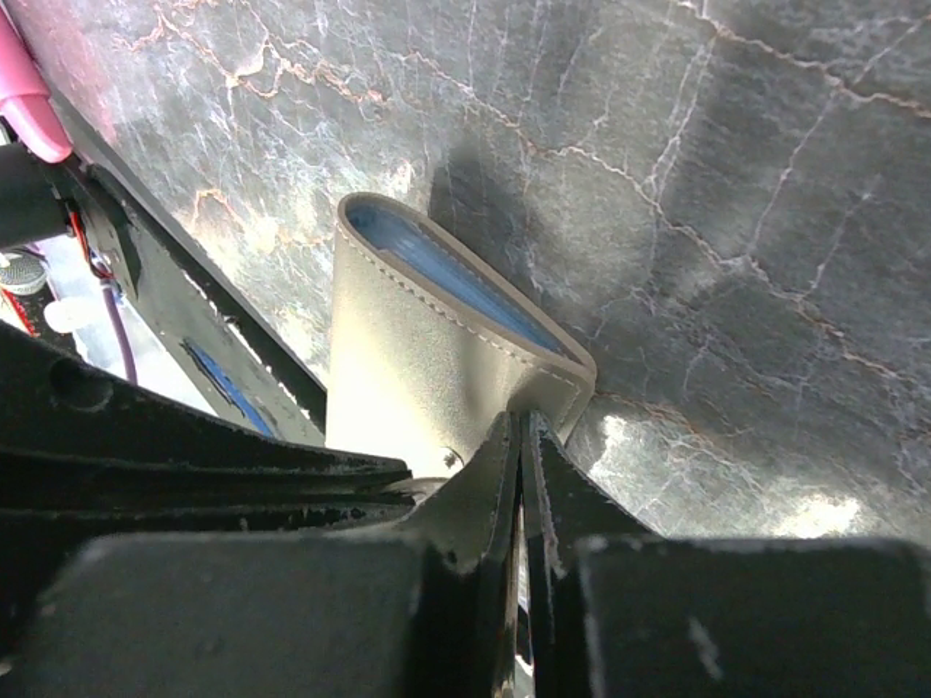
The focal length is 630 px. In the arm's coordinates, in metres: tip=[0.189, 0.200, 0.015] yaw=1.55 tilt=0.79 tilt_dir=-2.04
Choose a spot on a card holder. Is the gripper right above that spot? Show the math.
Card holder: at (451, 355)
Where the gripper would land: (555, 401)
Gap right in the picture ≈ -0.018 m
Gap up in the picture ≈ 0.014 m
Picture right, in the arm's axes = (cos(yaw), sin(yaw)) = (cos(1.55), sin(1.55)) = (0.021, 1.000)
Picture up, in the arm's axes = (-sin(yaw), cos(yaw)) = (-1.000, 0.021)
Move = gap right × picture right + gap up × picture up = -0.018 × (0.021, 1.000) + 0.014 × (-1.000, 0.021) = (-0.014, -0.018) m
Goal = tip + move = (0.189, 0.200) + (-0.014, -0.018) = (0.175, 0.182) m
Distance to move = √((-0.014)² + (-0.018)²) = 0.023 m
Lined up (within 0.02 m)? 0.023 ≥ 0.02, so no
